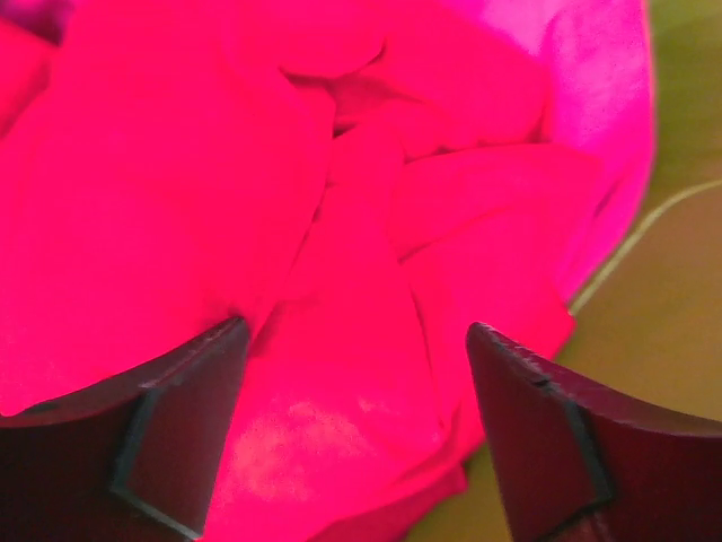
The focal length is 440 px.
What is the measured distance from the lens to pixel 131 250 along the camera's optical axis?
137mm

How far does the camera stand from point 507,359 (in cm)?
10.6

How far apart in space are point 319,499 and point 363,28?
0.170 m

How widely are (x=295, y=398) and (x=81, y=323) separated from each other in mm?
71

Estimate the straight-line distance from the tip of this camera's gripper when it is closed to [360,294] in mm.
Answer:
17

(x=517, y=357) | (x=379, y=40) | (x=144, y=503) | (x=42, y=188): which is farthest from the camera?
(x=379, y=40)

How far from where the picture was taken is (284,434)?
15.4cm

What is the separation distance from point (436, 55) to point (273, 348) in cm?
12.7

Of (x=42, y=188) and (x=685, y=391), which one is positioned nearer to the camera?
(x=42, y=188)

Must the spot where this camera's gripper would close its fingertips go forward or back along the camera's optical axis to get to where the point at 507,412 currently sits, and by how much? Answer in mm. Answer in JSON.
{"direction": "back", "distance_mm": 45}

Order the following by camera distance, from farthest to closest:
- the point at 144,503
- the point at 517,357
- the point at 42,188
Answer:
1. the point at 42,188
2. the point at 517,357
3. the point at 144,503

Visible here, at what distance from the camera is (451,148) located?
0.182 meters

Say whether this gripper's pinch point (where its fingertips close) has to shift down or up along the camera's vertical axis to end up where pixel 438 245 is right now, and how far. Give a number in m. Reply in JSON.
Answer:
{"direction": "up", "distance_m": 0.031}

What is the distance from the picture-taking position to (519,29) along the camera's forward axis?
7.30 inches

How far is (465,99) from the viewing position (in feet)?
0.591

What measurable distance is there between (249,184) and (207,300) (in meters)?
0.041

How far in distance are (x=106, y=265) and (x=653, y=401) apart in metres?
0.197

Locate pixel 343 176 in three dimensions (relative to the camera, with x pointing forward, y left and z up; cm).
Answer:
(16.1, 0.7, 3.6)

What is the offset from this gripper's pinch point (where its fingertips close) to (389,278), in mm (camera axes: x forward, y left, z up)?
(15, -12, 18)

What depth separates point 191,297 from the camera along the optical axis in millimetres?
141

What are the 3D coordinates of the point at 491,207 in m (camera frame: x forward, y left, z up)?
(0.180, -0.053, 0.028)

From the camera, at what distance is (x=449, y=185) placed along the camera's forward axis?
177 millimetres

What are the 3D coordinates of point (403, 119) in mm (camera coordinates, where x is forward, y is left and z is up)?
(170, -16, 61)

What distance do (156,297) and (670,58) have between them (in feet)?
0.802

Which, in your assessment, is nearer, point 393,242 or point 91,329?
point 91,329

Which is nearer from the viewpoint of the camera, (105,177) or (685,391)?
(105,177)

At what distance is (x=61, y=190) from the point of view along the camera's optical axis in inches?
5.21
